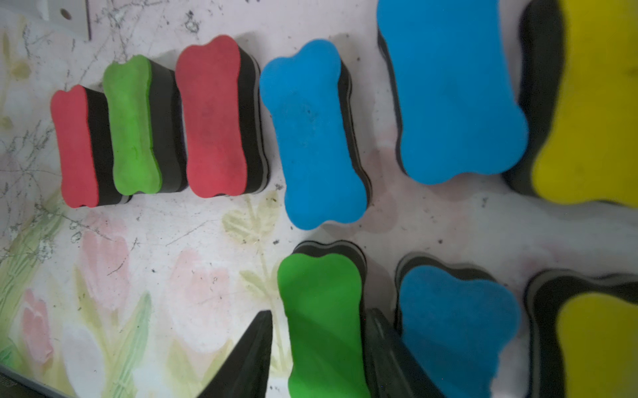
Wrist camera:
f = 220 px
What's the fingertip-to-target distance if the target is the red eraser at (216, 71) (millimetres)? Answer: Roughly 117 mm
which direction should the robot hand go, and how much, to face the blue eraser at (304, 82) straight on
I need it in millimetres. Answer: Left by 6 mm and up by 85 mm
Determine if the end effector, advanced 20 mm along its pointing direction, would still be short of the blue eraser at (304, 82). (Y/N) Answer: Y
